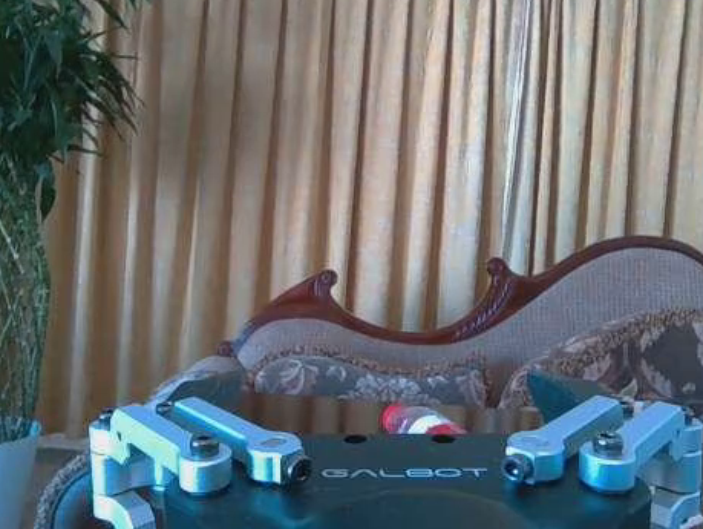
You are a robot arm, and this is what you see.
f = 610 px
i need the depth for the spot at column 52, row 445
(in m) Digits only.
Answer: 2.57
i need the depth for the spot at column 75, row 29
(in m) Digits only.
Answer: 1.90
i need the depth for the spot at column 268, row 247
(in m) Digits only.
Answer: 2.56
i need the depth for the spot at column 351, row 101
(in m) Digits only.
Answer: 2.49
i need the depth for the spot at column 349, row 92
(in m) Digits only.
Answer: 2.49
